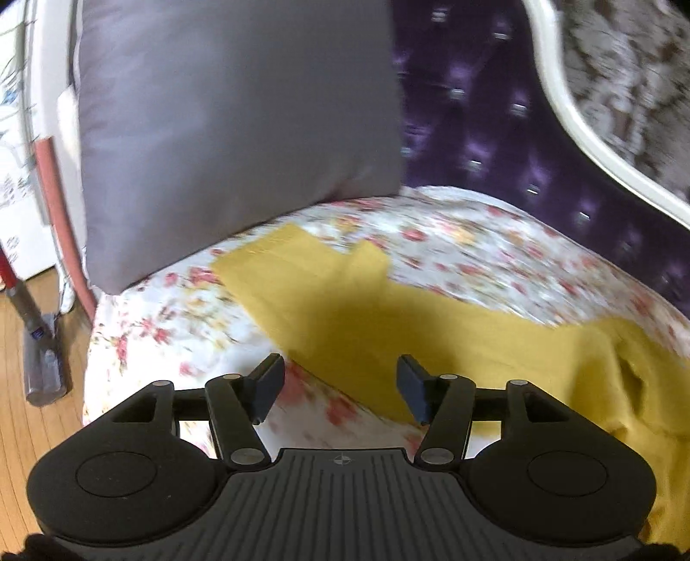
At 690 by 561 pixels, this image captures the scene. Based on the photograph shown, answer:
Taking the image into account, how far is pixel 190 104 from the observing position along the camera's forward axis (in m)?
0.17

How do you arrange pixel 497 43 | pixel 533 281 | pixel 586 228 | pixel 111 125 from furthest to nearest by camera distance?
pixel 586 228 → pixel 497 43 → pixel 533 281 → pixel 111 125

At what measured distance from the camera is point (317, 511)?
4.6 cm

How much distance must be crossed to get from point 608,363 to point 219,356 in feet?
0.91

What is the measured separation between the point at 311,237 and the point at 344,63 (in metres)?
0.16

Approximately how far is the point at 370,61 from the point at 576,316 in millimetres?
313

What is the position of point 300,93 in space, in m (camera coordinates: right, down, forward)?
(-0.031, -0.152, 0.216)

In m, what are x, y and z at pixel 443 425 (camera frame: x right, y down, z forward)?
(0.026, 0.034, 0.072)

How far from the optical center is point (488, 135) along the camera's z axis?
1.241 ft

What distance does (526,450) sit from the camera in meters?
0.06

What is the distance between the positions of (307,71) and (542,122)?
347 millimetres

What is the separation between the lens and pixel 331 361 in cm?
17.1

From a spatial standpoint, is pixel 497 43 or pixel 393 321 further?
pixel 497 43

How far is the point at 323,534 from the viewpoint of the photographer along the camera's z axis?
1.59 inches

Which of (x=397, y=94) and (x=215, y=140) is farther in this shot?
(x=397, y=94)

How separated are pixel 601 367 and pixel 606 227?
0.29 m

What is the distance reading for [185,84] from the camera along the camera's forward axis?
0.16m

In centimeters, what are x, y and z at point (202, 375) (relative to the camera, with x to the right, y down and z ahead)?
(-7.4, 4.6, 15.8)

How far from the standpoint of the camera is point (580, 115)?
326 mm

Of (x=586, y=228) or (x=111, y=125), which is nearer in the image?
(x=111, y=125)

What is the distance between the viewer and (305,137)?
0.23 meters

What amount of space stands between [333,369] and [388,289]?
0.08m

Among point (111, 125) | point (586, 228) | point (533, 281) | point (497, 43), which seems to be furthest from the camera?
point (586, 228)
